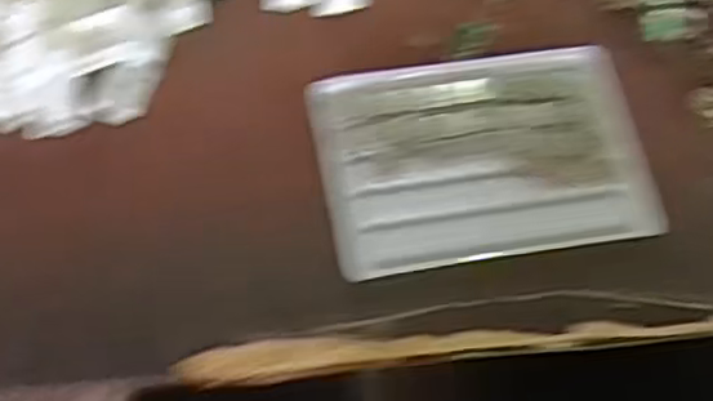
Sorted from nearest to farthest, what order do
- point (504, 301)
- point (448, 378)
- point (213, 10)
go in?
point (504, 301), point (213, 10), point (448, 378)

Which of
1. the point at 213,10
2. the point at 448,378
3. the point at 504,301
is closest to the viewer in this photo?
the point at 504,301

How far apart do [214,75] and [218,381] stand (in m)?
0.134

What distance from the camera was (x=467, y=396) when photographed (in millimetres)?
732

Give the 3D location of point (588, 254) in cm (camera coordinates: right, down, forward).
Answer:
(9.7, 2.3, 37.1)

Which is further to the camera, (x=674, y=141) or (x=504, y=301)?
(x=674, y=141)

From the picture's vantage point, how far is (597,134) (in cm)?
38.4

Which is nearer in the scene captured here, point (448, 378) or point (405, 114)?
point (405, 114)

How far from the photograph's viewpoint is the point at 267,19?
0.403m

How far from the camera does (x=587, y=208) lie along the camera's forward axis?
0.372 meters

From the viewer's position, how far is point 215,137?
0.375m

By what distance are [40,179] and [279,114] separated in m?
0.106

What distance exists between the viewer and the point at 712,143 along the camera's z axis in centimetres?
40.0

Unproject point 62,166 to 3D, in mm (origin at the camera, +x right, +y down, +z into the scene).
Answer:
(-126, -14, 369)

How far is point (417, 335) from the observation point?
35.0 centimetres

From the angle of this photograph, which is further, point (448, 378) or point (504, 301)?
point (448, 378)

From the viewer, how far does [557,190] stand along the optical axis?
37.4 cm

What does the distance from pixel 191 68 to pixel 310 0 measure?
0.065 metres

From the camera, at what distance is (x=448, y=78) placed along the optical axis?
1.290 feet

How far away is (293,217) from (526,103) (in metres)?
0.115

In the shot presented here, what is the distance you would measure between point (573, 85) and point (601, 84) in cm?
1.3

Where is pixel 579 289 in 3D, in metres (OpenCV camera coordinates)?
(0.093, 0.037, 0.367)

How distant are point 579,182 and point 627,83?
6.8 cm
